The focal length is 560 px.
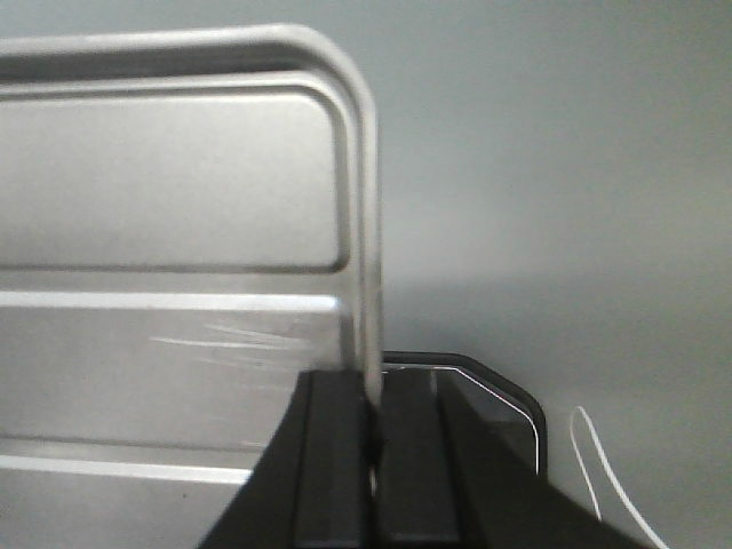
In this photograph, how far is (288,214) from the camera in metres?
0.119

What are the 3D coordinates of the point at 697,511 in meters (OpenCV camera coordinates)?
(0.855, 0.661, 1.455)

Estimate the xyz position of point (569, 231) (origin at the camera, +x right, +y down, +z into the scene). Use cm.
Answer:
(32.4, -3.9, 89.9)

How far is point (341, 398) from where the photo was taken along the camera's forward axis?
10.8 cm

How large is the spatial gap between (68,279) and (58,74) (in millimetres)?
45

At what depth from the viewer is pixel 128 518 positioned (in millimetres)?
144

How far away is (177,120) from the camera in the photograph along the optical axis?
120 mm

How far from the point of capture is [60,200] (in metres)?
0.123

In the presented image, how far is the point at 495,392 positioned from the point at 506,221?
0.394 meters

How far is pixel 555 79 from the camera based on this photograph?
0.954 meters

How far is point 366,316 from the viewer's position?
129mm

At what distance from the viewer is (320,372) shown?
0.116m

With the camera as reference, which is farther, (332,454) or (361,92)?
(361,92)

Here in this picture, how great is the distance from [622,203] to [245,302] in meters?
0.892

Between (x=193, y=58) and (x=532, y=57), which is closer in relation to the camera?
(x=193, y=58)

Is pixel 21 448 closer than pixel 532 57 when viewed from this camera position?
Yes

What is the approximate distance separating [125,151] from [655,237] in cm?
95.3
